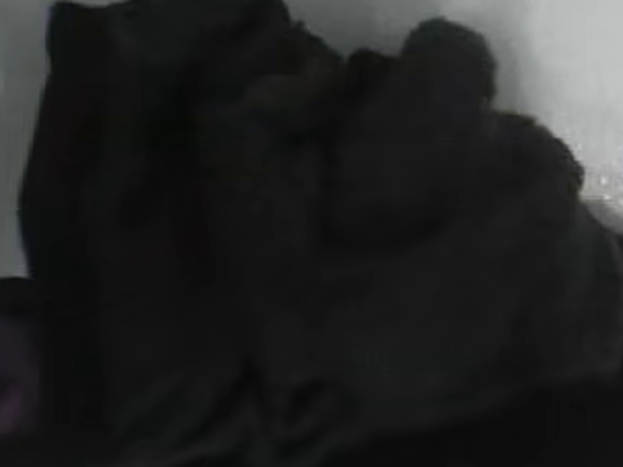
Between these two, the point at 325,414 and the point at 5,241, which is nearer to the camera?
the point at 325,414

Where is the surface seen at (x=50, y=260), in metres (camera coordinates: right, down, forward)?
(-0.035, 0.004, 0.138)

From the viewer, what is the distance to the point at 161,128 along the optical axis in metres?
0.14

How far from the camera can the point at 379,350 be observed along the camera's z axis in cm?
12.9

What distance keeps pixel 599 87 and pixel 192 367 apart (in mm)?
85

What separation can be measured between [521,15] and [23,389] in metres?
0.10

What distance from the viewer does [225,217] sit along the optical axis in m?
0.13

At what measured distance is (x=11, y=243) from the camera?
0.576ft

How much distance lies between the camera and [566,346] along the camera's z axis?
134 millimetres

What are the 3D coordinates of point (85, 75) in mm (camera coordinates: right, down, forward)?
(-29, -21, 137)

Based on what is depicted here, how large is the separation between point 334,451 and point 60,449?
0.116ft

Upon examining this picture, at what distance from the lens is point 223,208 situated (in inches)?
5.11

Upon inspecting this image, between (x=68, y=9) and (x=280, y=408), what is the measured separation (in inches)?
2.35

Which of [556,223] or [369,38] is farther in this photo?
[369,38]

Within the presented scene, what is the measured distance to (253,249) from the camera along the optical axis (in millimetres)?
129

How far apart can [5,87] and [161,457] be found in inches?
2.78

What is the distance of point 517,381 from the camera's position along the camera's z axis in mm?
134

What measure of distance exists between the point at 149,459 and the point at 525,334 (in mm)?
50

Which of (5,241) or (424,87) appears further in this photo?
(5,241)

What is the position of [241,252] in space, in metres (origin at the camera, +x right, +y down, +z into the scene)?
(-0.009, 0.002, 0.129)

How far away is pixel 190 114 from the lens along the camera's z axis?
138 mm
